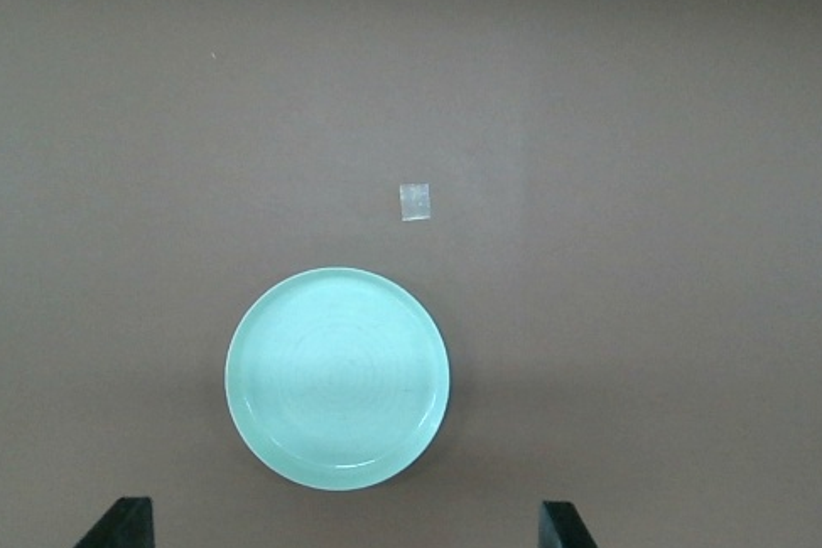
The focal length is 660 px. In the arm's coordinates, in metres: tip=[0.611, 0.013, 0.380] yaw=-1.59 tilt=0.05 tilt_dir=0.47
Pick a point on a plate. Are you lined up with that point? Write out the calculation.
Plate: pixel (338, 361)
Where the gripper would land: (390, 323)
Error right in the picture ≈ -0.044 m
Error up in the picture ≈ -0.032 m
Picture right, in the arm's axes = (cos(yaw), sin(yaw)) = (cos(-1.59), sin(-1.59)) = (-0.019, -1.000)
Picture up, in the arm's axes = (-sin(yaw), cos(yaw)) = (1.000, -0.019)
Move = error right * picture right + error up * picture up = -0.044 * (-0.019, -1.000) + (-0.032) * (1.000, -0.019) = (-0.031, 0.045) m
New position = tip + move = (0.611, 0.013) + (-0.031, 0.045) = (0.580, 0.058) m
Distance to move = sqrt((-0.031)^2 + 0.045^2) = 0.055 m
Lined up (within 0.02 m)? 0.055 >= 0.02, so no
